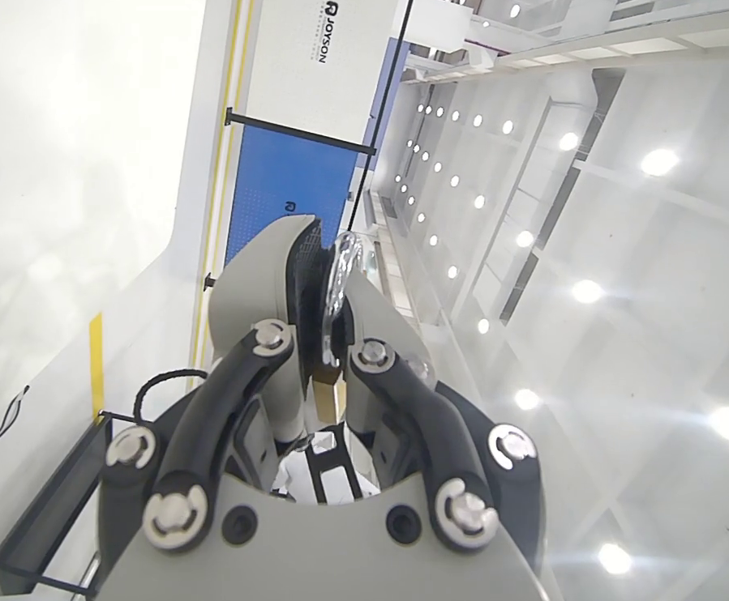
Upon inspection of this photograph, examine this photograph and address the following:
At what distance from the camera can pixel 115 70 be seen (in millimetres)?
301

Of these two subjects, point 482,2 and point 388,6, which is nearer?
point 388,6

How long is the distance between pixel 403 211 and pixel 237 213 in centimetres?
602.2

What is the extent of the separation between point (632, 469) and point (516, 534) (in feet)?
17.831

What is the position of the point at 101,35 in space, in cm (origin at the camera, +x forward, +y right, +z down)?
(26.8, -21.2, -21.4)

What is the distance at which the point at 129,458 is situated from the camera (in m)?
0.071

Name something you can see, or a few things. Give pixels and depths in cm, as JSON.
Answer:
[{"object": "brass lock", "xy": [328, 396], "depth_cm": 13.2}]

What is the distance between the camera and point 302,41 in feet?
7.602

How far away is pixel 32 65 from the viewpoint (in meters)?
0.212

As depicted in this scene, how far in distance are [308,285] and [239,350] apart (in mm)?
34

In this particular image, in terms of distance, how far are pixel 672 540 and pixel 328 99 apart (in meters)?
5.161

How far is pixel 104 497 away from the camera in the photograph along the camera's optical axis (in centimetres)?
6.6

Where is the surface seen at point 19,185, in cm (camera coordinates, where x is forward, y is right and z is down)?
(23.8, -24.1, -7.9)

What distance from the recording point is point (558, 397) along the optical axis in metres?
5.214

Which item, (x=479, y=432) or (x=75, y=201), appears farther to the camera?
(x=75, y=201)

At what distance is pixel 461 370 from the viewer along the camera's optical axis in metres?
6.627

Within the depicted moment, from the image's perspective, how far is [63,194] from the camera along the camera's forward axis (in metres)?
0.291

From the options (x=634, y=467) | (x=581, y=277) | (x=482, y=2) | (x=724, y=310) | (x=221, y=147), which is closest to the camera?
(x=221, y=147)
